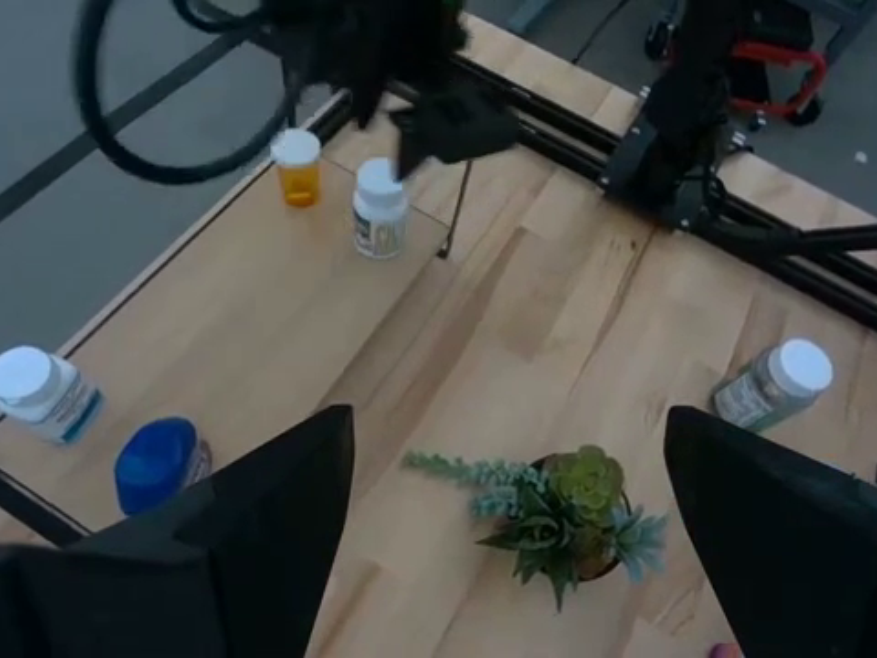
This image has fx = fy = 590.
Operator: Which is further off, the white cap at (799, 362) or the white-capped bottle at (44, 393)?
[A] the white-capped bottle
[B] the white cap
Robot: B
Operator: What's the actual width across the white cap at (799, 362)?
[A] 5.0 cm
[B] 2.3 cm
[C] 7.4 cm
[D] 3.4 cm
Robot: A
